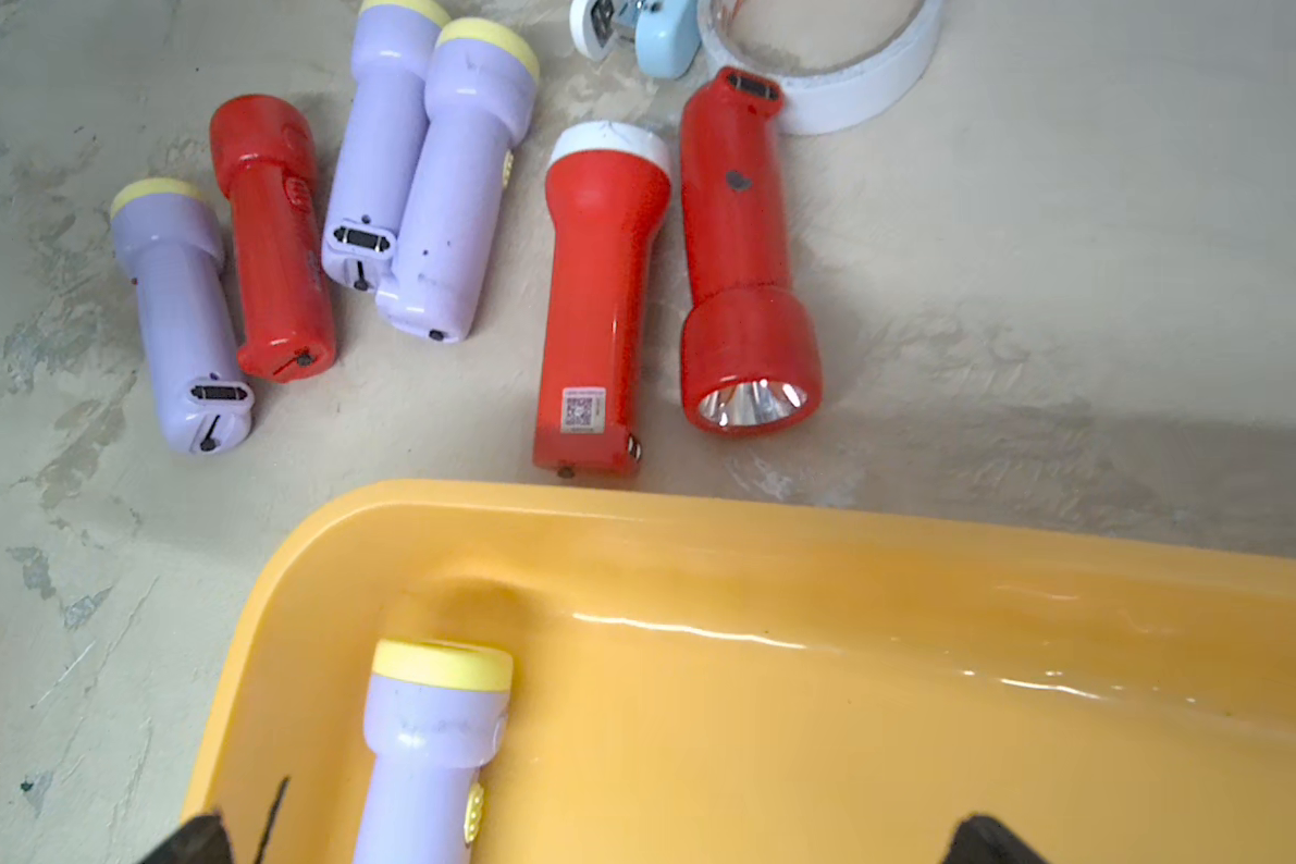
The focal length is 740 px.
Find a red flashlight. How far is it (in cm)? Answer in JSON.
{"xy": [259, 130], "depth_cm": 33.4}
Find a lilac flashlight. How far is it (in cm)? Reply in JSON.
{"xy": [441, 688], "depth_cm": 22.6}
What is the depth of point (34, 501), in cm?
36.7
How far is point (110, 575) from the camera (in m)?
0.339
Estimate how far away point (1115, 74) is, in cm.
26.0
